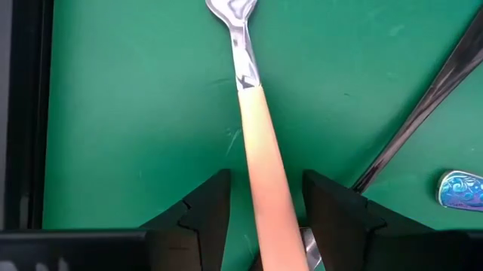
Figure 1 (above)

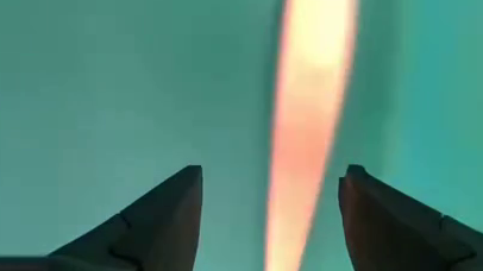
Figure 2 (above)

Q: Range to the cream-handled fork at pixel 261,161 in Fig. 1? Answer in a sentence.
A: From where the picture was taken, the cream-handled fork at pixel 261,161 in Fig. 1 is about 9.6cm away.
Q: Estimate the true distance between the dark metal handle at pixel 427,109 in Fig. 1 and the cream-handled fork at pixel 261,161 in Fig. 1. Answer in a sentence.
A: The estimated distance from the cream-handled fork at pixel 261,161 in Fig. 1 to the dark metal handle at pixel 427,109 in Fig. 1 is 7.6cm.
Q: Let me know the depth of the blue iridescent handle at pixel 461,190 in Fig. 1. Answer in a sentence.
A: Along the camera's viewing axis, the blue iridescent handle at pixel 461,190 in Fig. 1 is 10.8cm out.
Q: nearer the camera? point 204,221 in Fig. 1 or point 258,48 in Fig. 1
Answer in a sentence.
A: In the comparison between point 204,221 in Fig. 1 and point 258,48 in Fig. 1, the closer to the camera is point 204,221 in Fig. 1.
